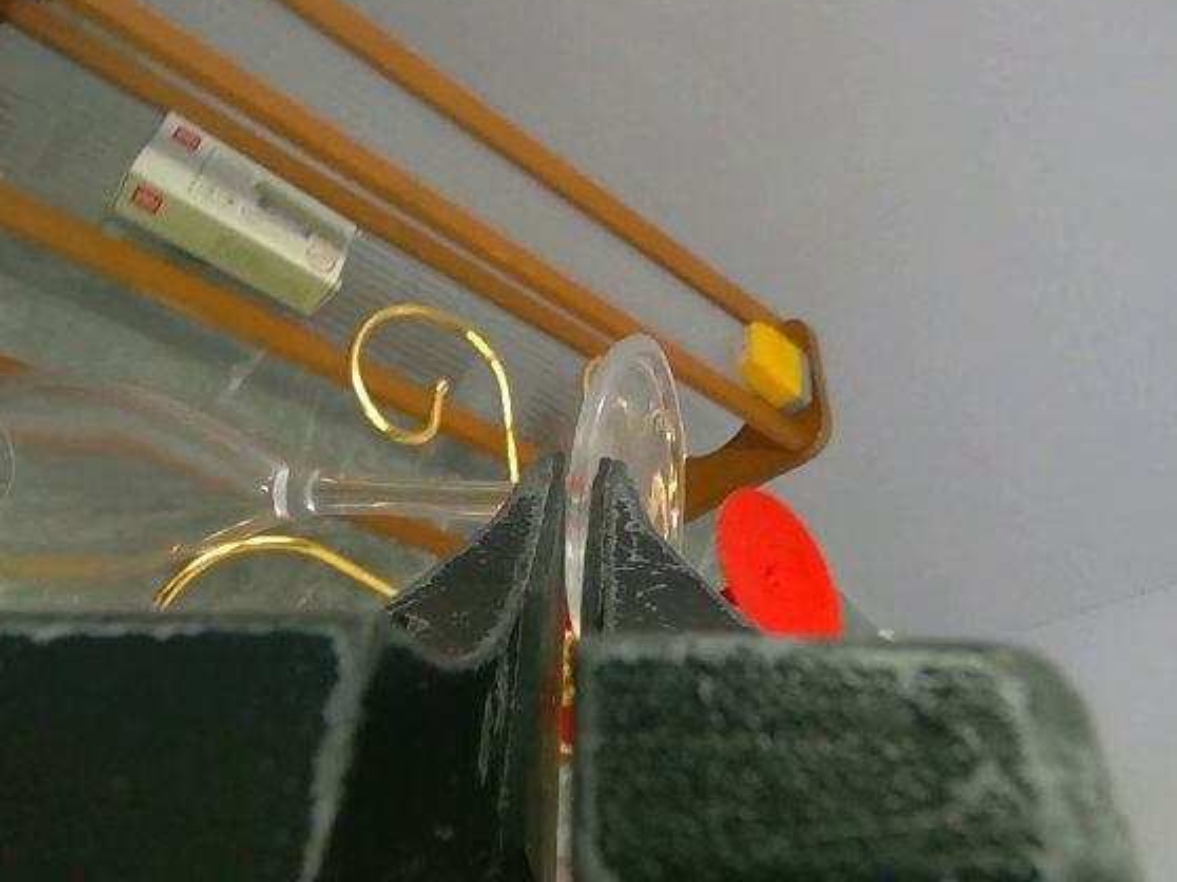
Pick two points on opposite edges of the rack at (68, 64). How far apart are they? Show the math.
Actual size ≈ 17.8 cm
Opposite edges: (302, 370), (427, 61)
Apparent size = √((427 - 302)² + (370 - 61)²) = 333 px
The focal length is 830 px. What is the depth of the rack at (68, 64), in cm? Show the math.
Distance from the camera = focal length · actual size / apparent size = 830 · 17.8 / 333 = 44.4 cm
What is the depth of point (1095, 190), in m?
0.640
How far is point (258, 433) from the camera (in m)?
0.588
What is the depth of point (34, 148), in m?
0.457
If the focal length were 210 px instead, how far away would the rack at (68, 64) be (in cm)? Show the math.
Distance from the camera = focal length · actual size / apparent size = 210 · 17.8 / 333 = 11.2 cm
